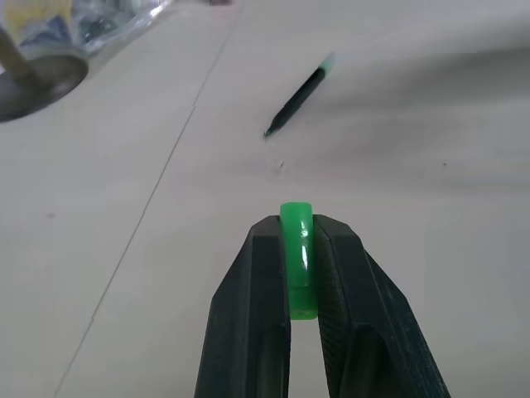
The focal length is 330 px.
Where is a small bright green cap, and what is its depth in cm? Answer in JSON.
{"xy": [298, 249], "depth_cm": 8.8}
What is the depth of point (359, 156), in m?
0.25
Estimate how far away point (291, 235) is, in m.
0.09
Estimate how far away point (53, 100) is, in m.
0.45
